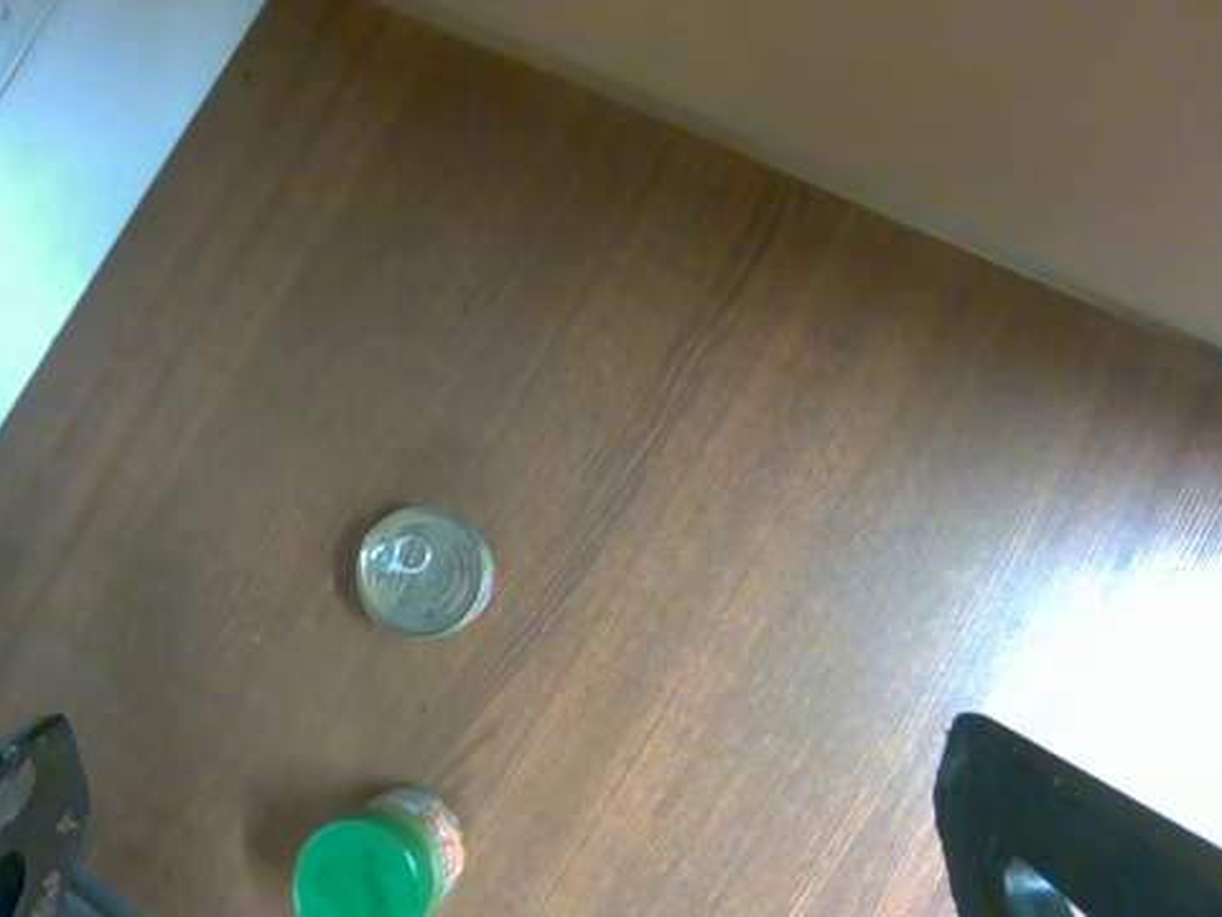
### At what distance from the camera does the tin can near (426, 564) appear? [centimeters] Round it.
47cm

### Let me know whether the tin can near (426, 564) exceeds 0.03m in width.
yes

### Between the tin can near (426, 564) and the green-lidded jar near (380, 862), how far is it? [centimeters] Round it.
16cm

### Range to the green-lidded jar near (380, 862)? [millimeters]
398mm

